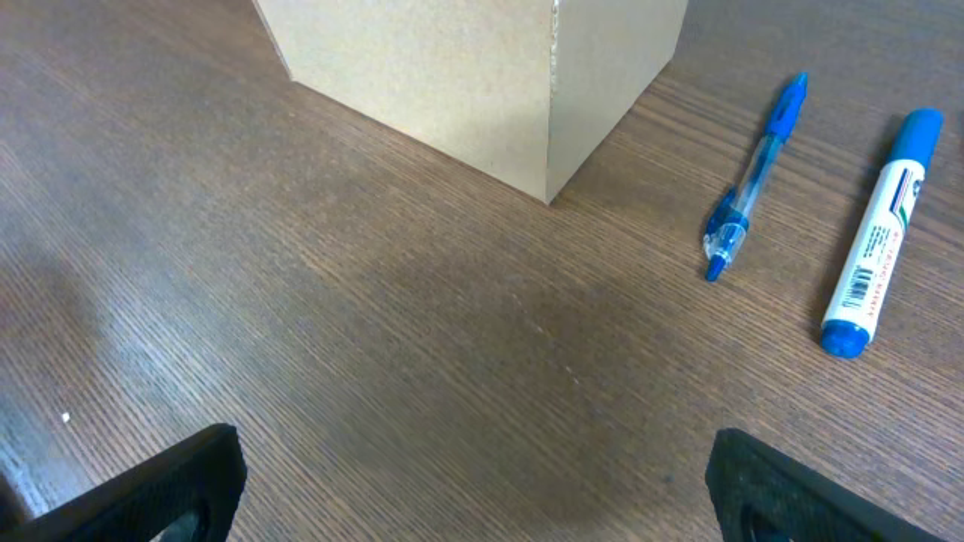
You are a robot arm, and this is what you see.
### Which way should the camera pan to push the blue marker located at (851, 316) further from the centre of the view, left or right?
left

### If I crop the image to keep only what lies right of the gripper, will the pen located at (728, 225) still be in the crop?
yes

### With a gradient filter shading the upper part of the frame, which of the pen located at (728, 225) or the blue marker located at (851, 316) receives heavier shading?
the pen

